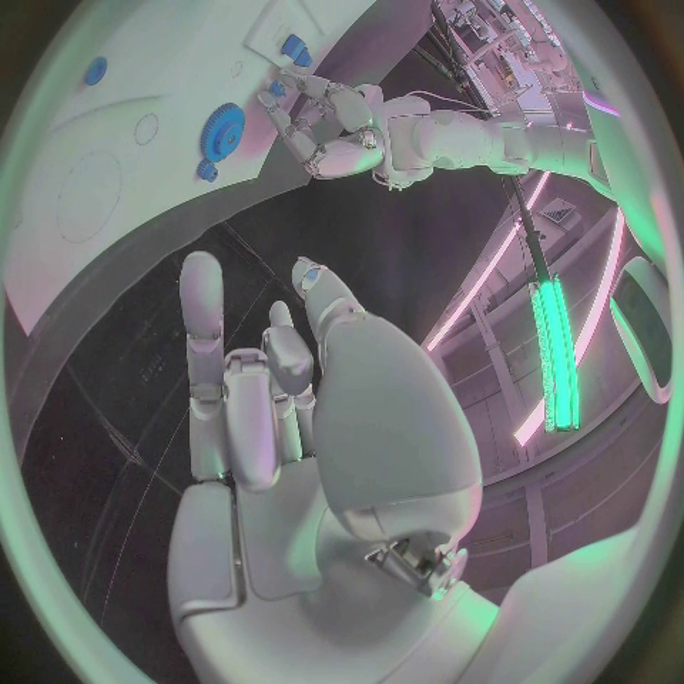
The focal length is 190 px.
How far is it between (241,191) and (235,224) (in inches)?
25.22

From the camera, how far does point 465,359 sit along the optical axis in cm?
256.7

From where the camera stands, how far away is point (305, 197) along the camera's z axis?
75.3 cm

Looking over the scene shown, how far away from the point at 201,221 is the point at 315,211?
649 mm

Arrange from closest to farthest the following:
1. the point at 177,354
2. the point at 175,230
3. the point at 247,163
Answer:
the point at 175,230 → the point at 247,163 → the point at 177,354

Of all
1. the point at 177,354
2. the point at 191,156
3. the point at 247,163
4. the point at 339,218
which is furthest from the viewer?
the point at 339,218

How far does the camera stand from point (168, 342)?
0.533 meters

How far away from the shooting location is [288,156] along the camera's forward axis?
360 millimetres

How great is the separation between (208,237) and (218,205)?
0.616 m

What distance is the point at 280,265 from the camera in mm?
958

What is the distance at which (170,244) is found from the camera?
7.79 inches

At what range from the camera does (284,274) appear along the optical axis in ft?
3.231

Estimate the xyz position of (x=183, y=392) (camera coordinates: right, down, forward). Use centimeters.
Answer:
(-54.2, 14.7, 54.9)

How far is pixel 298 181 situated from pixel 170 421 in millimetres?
794

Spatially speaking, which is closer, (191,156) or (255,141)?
(191,156)

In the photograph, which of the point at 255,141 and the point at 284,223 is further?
the point at 284,223

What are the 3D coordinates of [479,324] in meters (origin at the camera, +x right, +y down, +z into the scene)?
(2.128, -0.200, 2.366)

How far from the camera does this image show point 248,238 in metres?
0.860

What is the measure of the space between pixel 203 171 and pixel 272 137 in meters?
0.160

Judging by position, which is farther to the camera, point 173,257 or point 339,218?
point 339,218

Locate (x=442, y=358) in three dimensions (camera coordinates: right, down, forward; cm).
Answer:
(175.3, 22.8, 285.9)

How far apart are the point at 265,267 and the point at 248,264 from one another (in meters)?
0.099

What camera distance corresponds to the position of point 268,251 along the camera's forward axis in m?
0.903
